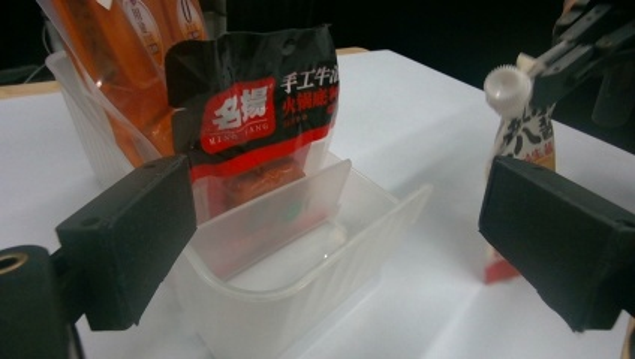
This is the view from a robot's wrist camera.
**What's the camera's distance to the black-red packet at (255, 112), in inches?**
Its depth is about 6.3 inches.

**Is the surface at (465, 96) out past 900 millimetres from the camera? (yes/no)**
no

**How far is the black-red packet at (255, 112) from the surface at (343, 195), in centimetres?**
About 11.0 centimetres apart.

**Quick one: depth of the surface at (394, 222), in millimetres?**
Maybe 162 millimetres.

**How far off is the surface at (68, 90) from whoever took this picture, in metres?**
Depth: 0.182 metres.

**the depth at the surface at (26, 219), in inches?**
8.6 inches from the camera.

